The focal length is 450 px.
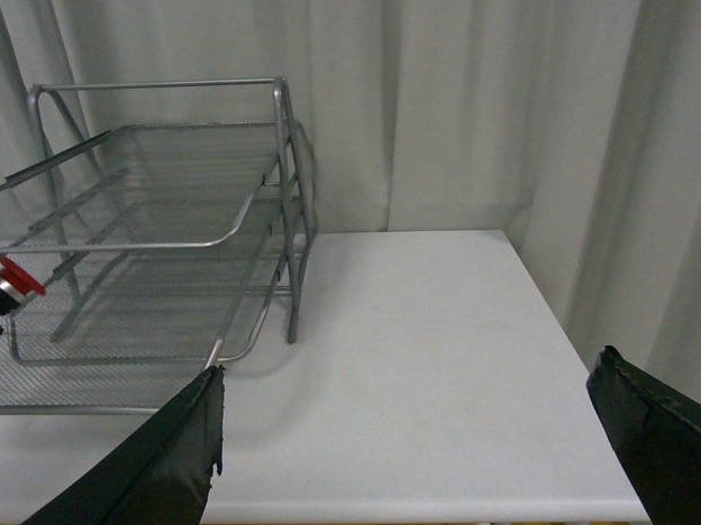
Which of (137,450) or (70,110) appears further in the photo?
(70,110)

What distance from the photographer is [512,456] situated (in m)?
0.379

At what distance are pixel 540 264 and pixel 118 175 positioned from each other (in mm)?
657

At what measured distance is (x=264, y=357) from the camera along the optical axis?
50.0 cm

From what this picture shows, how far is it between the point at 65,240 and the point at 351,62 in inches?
16.12

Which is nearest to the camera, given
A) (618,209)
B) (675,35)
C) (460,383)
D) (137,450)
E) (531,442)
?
(137,450)

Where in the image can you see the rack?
(194, 195)

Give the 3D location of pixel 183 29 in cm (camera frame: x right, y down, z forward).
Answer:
(-21.9, -30.6, 58.7)

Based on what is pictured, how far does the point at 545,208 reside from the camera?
0.702m

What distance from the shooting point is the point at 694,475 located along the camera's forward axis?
0.237ft

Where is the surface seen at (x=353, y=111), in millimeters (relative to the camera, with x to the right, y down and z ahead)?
(4, -215, 640)

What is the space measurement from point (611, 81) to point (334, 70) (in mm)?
373

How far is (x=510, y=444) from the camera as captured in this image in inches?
15.35

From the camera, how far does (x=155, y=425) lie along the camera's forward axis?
0.258 feet

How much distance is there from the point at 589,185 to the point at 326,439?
51.8cm

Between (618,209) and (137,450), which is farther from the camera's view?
(618,209)

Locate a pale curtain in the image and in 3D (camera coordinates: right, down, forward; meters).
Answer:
[464, 93], at (0.162, -0.240, 0.634)

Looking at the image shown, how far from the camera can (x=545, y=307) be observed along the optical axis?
0.568m

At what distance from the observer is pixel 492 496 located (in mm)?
348
